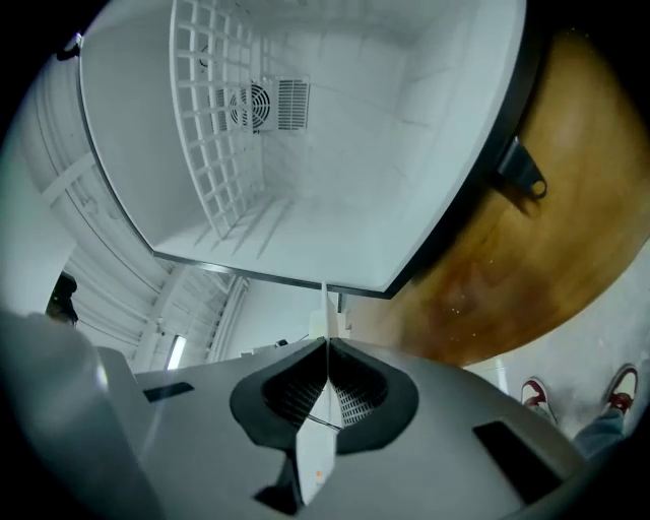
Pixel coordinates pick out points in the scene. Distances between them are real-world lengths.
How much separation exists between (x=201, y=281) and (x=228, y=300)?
931 mm

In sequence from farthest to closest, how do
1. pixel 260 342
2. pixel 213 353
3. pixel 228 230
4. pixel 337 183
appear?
pixel 260 342
pixel 213 353
pixel 337 183
pixel 228 230

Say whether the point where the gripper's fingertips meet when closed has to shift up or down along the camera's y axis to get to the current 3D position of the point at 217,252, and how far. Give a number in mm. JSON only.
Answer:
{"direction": "up", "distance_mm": 69}

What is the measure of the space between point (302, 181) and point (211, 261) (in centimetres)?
21.8

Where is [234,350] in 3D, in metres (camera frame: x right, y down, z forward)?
(-1.967, 1.843, 2.649)

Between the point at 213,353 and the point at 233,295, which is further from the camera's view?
the point at 233,295

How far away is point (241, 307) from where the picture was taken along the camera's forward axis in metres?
3.175

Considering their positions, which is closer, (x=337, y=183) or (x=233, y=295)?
(x=337, y=183)

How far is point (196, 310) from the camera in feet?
7.243

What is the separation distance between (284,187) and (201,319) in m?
3.338

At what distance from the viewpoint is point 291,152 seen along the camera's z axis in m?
0.244

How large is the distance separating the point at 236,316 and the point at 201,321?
2.481ft

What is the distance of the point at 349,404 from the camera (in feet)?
0.261

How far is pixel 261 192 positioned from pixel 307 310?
3.311 metres

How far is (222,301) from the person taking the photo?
2.997m

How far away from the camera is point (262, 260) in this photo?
207 millimetres

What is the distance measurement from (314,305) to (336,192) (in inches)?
132.11

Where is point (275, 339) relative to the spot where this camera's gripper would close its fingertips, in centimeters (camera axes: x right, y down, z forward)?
(-109.2, 155.9, 281.7)

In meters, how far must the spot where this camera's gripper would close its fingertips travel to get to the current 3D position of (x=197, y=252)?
0.224

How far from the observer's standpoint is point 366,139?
8.54 inches

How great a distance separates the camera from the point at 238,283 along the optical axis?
303.0 centimetres

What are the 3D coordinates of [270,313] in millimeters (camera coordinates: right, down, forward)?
(-1286, 1131, 3218)

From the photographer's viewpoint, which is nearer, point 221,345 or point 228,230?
point 228,230

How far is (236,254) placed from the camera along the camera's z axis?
204 millimetres

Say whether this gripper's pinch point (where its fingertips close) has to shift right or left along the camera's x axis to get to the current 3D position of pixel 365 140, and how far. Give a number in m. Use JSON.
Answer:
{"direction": "right", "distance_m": 0.070}

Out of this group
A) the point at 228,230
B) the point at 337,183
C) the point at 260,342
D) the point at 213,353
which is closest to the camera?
the point at 228,230

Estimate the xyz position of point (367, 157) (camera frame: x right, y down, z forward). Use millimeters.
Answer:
(70, -188, 239)
